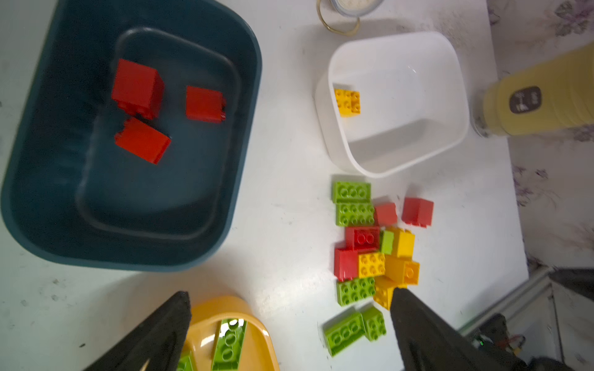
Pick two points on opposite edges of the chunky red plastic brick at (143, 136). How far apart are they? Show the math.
True size ≈ 3.2 cm
Edges: (134, 154), (149, 126)
Size in the image = √((149 - 134)² + (154 - 126)²) = 32 px
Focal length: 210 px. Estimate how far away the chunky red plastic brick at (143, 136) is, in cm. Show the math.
Depth = focal length · true size / size in the image = 210 · 3.2 / 32 = 21.0 cm
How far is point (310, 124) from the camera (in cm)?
30.9
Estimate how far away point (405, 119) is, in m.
0.371
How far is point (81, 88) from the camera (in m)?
0.195
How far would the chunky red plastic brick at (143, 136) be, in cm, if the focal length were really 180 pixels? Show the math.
Depth = focal length · true size / size in the image = 180 · 3.2 / 32 = 18.0 cm
